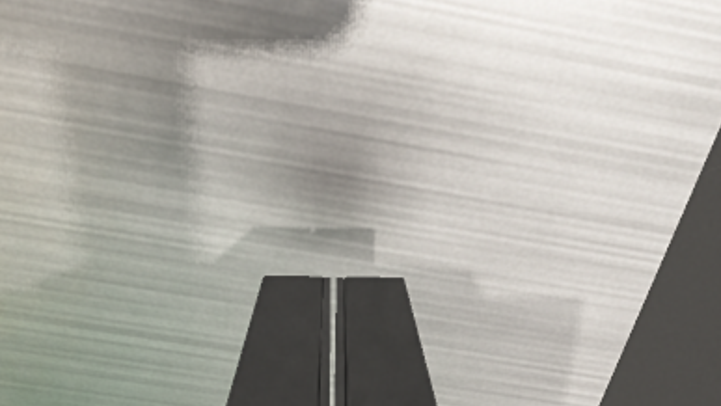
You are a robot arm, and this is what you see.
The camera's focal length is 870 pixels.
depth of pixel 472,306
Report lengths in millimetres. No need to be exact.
The estimated depth of pixel 472,306 from the camera is 140 millimetres.
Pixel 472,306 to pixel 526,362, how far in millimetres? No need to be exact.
From pixel 472,306 to pixel 526,362 it is 15 millimetres.
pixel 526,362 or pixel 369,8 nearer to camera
Of pixel 526,362 and pixel 369,8, the camera is closer to pixel 369,8.
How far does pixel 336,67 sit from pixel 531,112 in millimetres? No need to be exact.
Pixel 336,67 lies at a distance from pixel 531,112 of about 29 millimetres.
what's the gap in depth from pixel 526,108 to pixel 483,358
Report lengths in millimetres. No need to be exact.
Compared with pixel 526,108, pixel 483,358 is farther from the lens by 21 millimetres.
